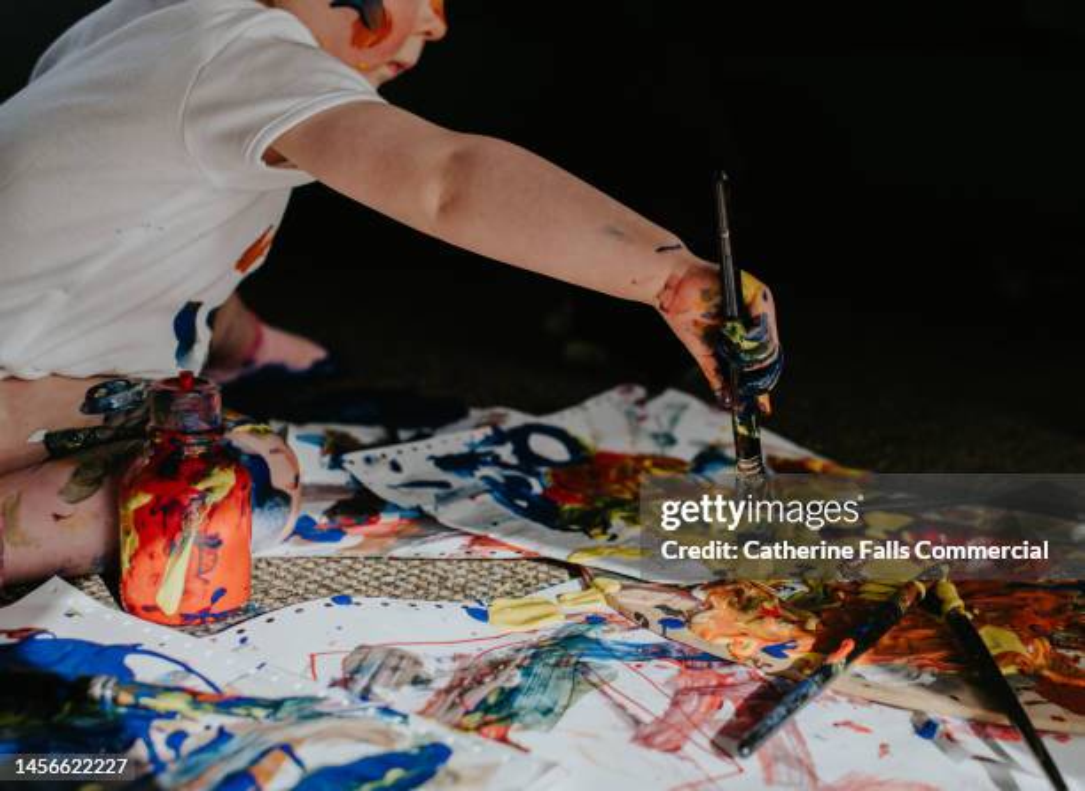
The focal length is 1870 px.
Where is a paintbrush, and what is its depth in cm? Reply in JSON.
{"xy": [734, 373], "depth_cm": 105.4}
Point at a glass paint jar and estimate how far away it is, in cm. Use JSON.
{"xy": [185, 511], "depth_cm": 105.6}
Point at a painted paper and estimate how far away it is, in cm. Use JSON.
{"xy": [564, 472], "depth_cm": 133.0}
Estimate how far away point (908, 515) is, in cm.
125.7
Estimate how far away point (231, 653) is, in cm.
102.6
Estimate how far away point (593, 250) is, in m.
1.02
